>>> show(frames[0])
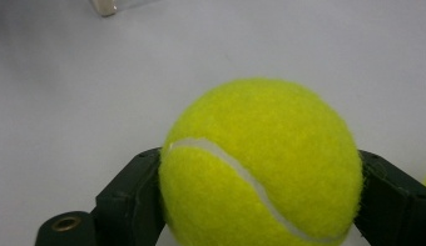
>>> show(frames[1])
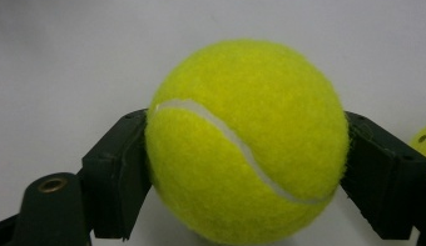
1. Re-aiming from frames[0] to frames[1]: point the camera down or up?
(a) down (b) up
(a) down
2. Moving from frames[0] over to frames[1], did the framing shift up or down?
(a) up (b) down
(b) down
